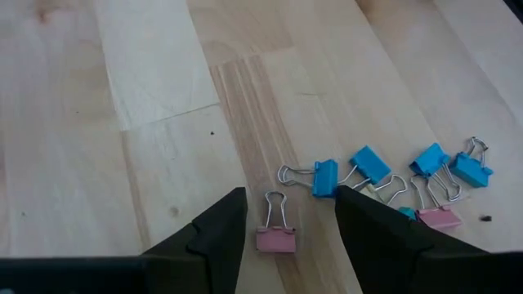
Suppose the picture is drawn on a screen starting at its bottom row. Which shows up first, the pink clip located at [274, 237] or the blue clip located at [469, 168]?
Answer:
the pink clip
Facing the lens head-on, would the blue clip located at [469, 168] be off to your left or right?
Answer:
left
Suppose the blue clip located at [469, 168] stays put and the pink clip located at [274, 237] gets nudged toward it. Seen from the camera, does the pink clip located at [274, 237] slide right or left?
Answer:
right
